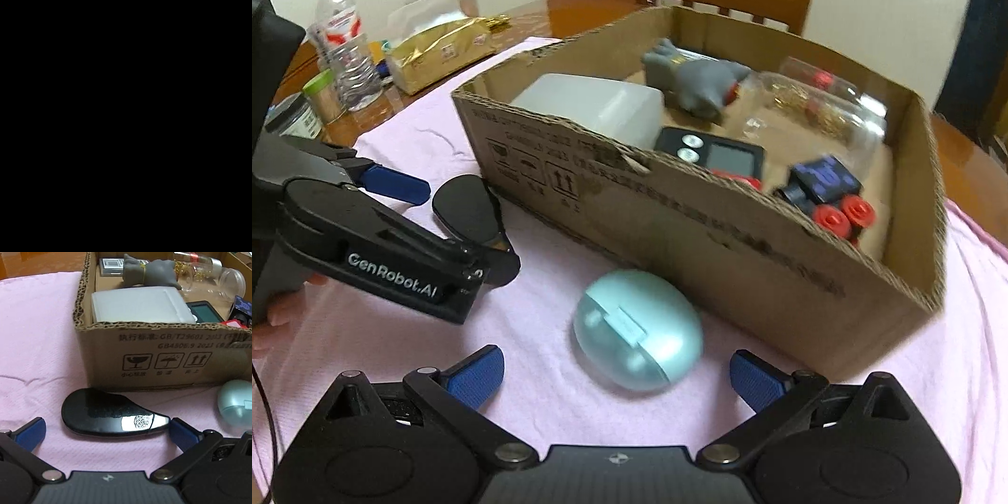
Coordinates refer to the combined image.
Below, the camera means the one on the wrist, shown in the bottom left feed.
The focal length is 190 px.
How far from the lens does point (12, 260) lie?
1.097ft

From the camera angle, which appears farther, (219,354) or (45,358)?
(45,358)

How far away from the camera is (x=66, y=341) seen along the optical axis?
0.194m

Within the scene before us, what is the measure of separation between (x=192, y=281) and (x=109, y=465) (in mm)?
241

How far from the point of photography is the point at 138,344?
0.117 metres

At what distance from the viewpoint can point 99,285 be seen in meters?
0.235

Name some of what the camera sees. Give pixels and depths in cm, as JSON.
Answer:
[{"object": "cardboard box", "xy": [160, 360], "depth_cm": 13.4}, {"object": "white container", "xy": [140, 304], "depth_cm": 14.9}]

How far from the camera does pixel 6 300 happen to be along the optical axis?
0.234 metres

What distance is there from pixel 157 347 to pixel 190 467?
3.08 inches

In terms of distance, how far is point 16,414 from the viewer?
144 millimetres

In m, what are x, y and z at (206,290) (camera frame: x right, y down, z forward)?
(0.121, -0.128, 0.241)

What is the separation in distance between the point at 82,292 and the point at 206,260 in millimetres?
250

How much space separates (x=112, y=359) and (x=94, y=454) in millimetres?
73

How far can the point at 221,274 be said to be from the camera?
0.735 ft

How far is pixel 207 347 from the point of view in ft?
0.415

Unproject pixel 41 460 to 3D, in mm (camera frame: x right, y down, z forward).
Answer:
(-34, 35, 67)

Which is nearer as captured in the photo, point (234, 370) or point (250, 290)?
point (234, 370)
